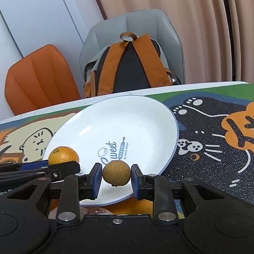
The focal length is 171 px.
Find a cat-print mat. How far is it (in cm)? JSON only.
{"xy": [226, 158], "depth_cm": 18.6}
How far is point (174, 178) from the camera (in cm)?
19.6
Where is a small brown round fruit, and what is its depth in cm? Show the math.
Location: (116, 173)
Edges: (116, 160), (116, 186)
Size in the image = 186 - 160 = 26 px
True size ≈ 2.2 cm
Depth = focal length * true size / size in the image = 171 * 2.2 / 26 = 14.5 cm
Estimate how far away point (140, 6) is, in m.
1.06
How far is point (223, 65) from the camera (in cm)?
118.0
